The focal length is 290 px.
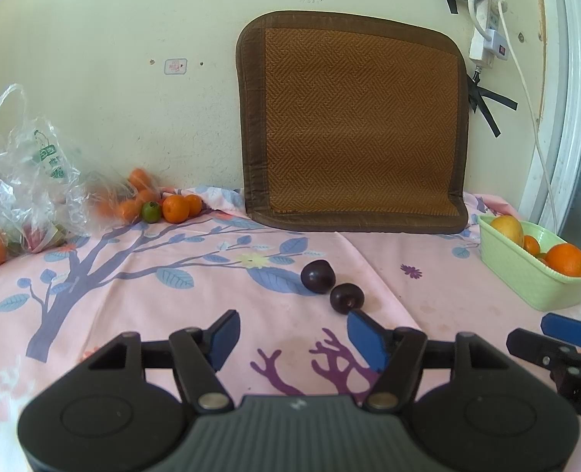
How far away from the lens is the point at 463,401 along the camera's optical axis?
5.0 centimetres

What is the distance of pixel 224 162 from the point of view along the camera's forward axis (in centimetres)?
42.3

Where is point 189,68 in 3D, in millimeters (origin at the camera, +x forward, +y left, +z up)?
(348, 147, 247)

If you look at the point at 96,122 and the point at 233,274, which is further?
the point at 96,122

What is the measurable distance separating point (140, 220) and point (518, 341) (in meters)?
0.421

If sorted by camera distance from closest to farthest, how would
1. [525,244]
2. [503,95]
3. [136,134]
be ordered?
[525,244], [136,134], [503,95]

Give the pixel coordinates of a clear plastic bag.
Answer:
(26, 185)

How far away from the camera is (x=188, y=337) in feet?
0.298

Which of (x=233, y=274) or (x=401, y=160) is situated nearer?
(x=233, y=274)

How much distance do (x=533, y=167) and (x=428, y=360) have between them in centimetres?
69.9

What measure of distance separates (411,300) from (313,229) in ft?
0.567

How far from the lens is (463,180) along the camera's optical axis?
46.1cm

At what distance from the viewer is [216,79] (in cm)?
36.3

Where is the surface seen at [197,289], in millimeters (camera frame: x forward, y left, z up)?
(227, 78, -44)

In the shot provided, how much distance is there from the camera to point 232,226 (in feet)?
1.175

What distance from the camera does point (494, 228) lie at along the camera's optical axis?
295mm

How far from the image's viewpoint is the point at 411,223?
1.324ft

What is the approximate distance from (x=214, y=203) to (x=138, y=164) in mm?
148

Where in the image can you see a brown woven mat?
(353,123)
